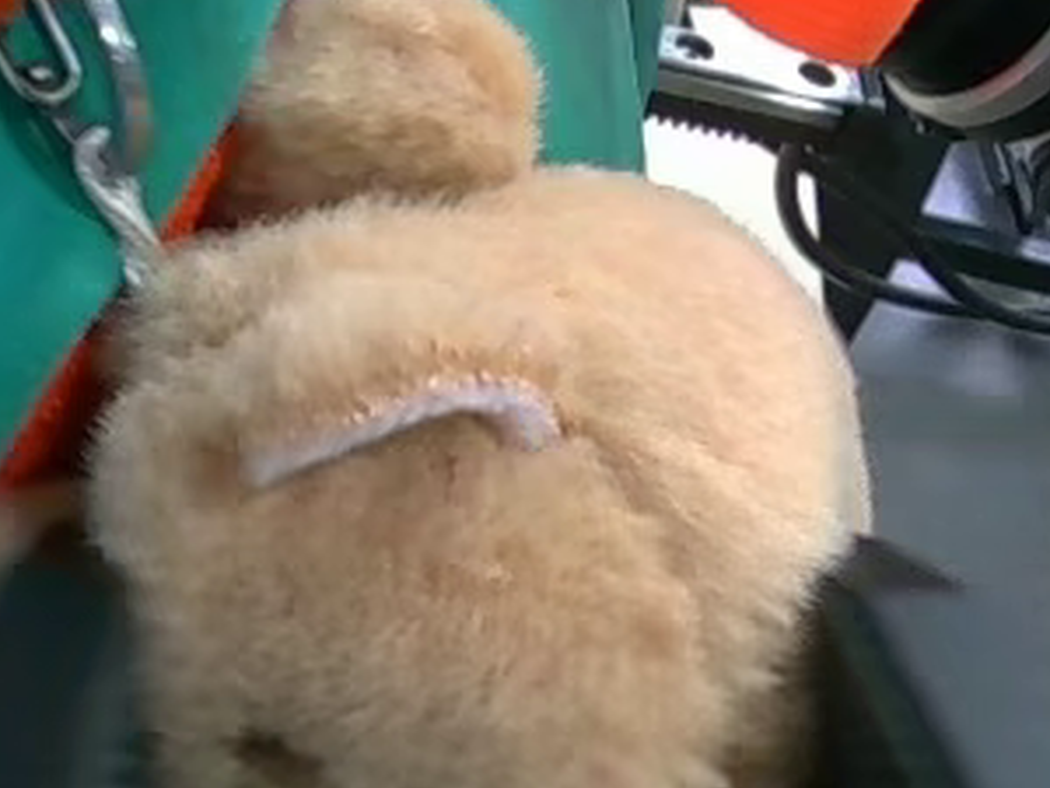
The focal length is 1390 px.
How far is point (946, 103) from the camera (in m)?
0.295
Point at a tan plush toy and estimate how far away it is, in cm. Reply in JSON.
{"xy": [477, 698], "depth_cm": 7.4}
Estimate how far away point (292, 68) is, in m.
0.090
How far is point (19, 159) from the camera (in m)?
0.081
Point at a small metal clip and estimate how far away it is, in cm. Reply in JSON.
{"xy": [113, 47], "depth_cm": 8.0}
